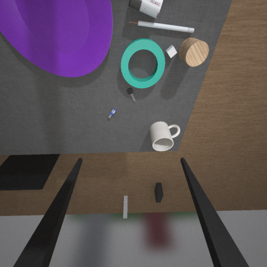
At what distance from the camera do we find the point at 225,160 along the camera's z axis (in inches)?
78.44

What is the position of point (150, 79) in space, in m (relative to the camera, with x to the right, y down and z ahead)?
(0.047, -0.149, 0.341)

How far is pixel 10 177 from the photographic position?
4.822 feet

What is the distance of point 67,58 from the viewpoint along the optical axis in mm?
318

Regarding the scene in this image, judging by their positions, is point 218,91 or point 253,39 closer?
point 253,39

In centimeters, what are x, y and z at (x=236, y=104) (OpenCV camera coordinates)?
(107.1, -29.4, 128.8)

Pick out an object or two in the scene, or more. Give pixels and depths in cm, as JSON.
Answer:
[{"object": "battery", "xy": [147, 7], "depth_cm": 23.9}, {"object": "plate", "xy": [59, 33], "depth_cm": 28.6}, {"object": "cylinder", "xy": [193, 51], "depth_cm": 27.0}, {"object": "key", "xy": [131, 93], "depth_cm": 39.0}, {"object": "block", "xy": [171, 51], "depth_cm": 30.3}, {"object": "pen", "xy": [163, 26], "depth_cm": 27.7}]

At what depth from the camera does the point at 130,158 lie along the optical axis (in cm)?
190.6

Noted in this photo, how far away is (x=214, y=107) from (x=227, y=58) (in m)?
0.459

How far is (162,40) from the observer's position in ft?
0.990

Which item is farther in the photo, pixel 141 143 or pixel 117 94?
pixel 141 143

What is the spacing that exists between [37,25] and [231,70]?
133.5 cm

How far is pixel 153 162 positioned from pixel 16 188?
173.4 centimetres

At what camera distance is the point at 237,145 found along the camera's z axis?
5.714 ft

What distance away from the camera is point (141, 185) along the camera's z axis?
257.7 cm

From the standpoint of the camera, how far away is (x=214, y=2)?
258mm

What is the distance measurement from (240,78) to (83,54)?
1.365m

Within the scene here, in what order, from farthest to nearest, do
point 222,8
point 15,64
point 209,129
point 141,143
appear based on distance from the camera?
1. point 209,129
2. point 141,143
3. point 15,64
4. point 222,8
